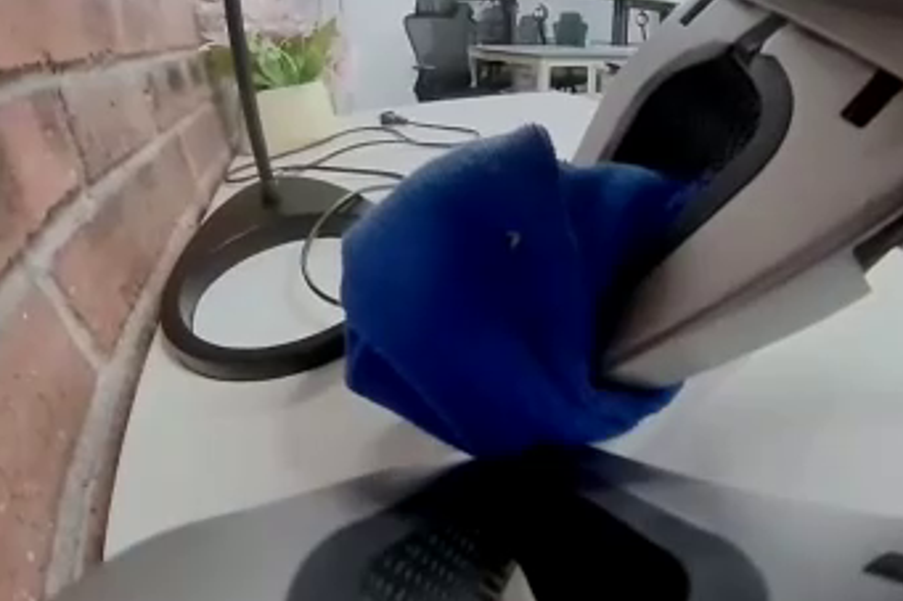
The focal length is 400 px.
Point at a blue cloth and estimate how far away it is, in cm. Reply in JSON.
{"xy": [475, 276], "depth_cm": 7.6}
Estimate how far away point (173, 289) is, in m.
0.177
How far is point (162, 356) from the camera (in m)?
0.153
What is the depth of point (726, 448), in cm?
12.3
